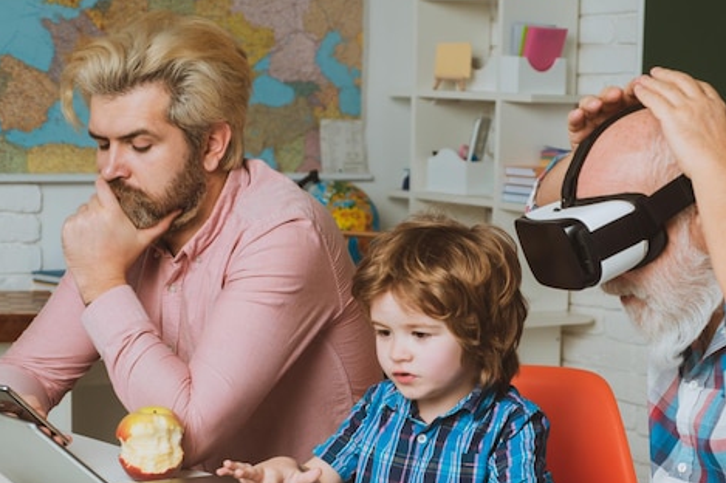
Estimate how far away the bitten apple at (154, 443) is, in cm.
182.9
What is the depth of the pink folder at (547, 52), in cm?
385.1
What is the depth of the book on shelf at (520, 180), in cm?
382.5
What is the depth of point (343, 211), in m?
4.082
